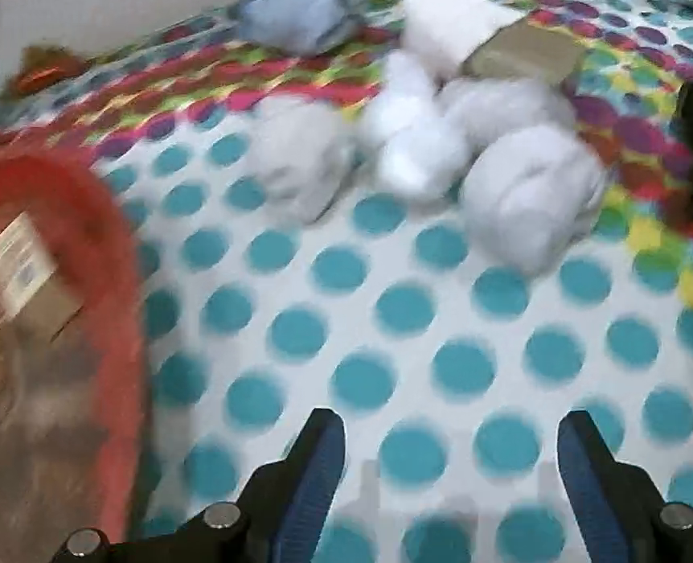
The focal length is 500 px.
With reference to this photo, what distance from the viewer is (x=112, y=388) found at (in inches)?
7.72

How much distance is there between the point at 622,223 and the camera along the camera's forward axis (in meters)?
0.207

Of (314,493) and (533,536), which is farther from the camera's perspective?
(533,536)

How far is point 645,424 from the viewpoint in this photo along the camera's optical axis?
157 mm

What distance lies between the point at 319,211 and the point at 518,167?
0.298 feet

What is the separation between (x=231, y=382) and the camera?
0.192 meters

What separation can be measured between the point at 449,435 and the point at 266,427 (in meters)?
0.069

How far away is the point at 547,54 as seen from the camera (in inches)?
8.45

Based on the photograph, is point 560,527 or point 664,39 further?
point 664,39

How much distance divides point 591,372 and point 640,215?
91mm

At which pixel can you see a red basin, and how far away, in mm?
(120, 247), 187 mm

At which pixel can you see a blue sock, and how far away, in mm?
(297, 14), 279 mm

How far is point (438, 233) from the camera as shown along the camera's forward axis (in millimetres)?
217

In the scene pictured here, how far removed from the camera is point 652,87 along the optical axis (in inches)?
10.18

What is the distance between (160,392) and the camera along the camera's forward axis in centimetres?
19.4

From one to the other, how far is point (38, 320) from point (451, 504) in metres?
0.198

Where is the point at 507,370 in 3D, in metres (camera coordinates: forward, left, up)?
(0.179, -0.061, -0.034)

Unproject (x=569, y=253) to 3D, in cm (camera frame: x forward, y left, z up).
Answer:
(20.2, -9.8, 1.3)

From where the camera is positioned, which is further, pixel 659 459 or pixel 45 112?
pixel 45 112
